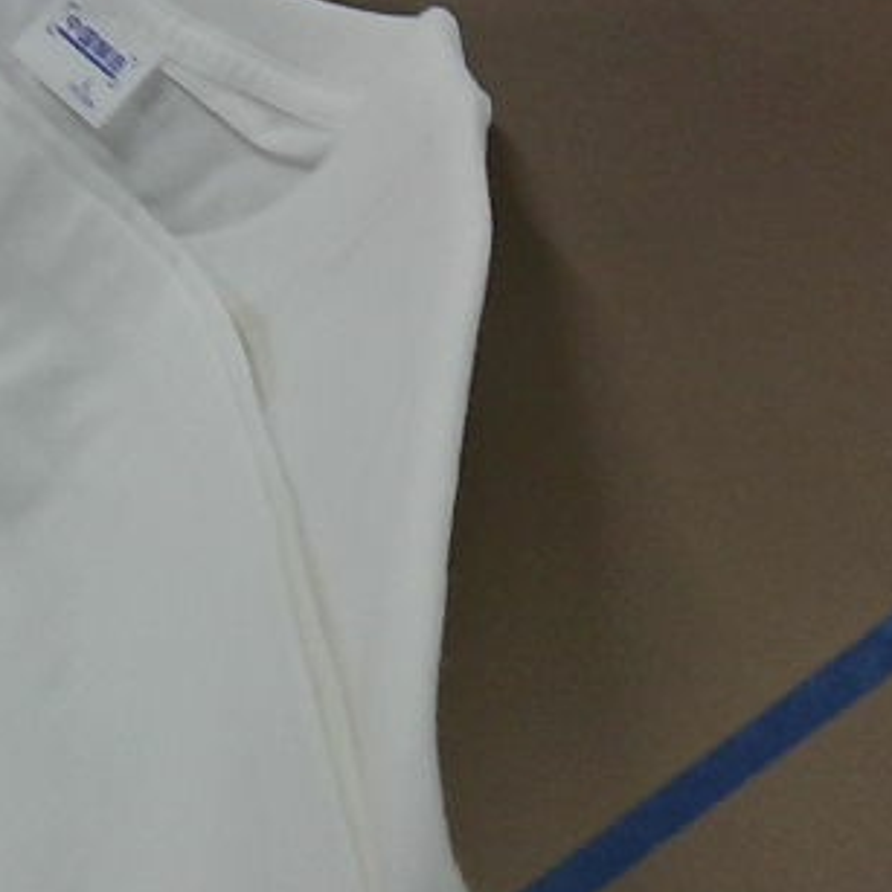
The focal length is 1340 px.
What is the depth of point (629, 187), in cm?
29.9
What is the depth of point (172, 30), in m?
0.321
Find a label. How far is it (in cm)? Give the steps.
Pixel: (76, 47)
Opposite edges: (42, 18), (133, 95)
Apparent size = √((133 - 42)² + (95 - 18)²) = 119 px
Real size ≈ 3.0 cm
Depth = focal length · real size / apparent size = 1340 · 3.0 / 119 = 33.8 cm
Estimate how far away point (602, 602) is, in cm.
30.4
